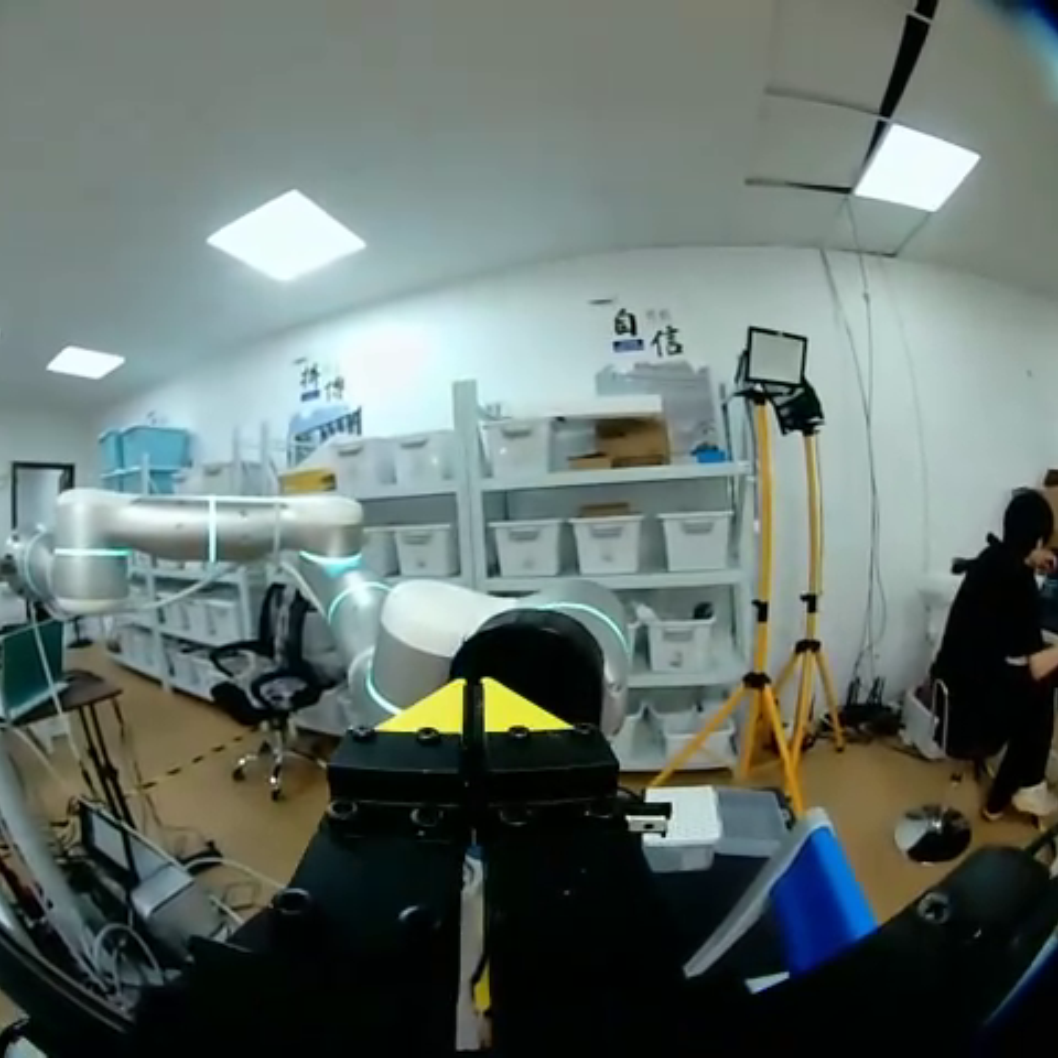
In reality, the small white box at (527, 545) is 26.0 cm wide.
